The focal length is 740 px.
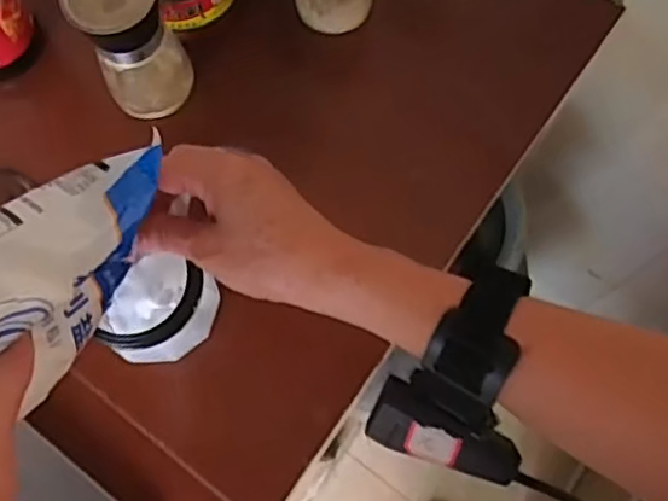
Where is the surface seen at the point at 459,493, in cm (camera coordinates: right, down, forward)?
(20.9, 40.2, 128.0)

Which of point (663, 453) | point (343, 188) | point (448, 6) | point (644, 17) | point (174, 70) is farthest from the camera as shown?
point (644, 17)

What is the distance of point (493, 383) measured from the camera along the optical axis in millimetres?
325

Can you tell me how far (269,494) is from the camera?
0.497 m

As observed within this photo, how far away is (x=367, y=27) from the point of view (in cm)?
67.2

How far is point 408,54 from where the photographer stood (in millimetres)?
683

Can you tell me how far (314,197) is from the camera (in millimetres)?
746

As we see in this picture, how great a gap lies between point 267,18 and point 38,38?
20.1cm

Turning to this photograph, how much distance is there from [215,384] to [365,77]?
1.031 ft

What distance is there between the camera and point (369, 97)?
702 mm

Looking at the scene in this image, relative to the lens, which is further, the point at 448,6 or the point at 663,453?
the point at 448,6

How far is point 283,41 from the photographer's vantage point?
2.212 ft

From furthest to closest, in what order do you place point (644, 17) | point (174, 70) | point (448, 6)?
point (644, 17)
point (448, 6)
point (174, 70)

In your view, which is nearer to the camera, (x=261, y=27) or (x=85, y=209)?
(x=85, y=209)

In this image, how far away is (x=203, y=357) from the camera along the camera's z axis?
65.3cm

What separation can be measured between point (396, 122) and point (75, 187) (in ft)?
1.422

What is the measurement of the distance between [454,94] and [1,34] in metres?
0.397

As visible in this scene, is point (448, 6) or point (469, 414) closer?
point (469, 414)

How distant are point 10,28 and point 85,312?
29.9 cm

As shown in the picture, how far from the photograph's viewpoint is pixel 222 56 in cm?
66.4

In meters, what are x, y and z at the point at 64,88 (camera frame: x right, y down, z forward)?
(-0.238, -0.143, 0.634)

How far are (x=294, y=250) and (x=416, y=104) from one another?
395 millimetres

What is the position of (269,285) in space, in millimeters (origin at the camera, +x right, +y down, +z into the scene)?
(-31, 16, 355)
